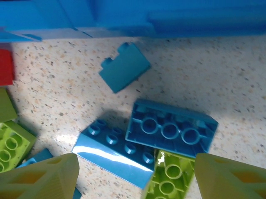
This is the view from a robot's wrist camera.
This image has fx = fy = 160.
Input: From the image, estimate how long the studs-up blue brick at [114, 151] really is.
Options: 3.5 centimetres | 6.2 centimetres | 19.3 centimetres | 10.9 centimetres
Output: 6.2 centimetres
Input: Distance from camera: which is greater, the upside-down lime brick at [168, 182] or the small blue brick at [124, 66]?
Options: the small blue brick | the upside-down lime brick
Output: the upside-down lime brick
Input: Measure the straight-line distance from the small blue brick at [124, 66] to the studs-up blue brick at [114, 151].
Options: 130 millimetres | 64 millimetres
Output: 64 millimetres
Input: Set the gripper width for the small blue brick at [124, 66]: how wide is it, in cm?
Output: 2.0 centimetres
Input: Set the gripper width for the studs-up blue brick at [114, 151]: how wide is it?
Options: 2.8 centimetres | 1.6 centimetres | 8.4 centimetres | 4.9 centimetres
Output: 2.8 centimetres
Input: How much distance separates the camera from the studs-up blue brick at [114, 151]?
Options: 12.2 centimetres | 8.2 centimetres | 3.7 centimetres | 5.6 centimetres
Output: 12.2 centimetres
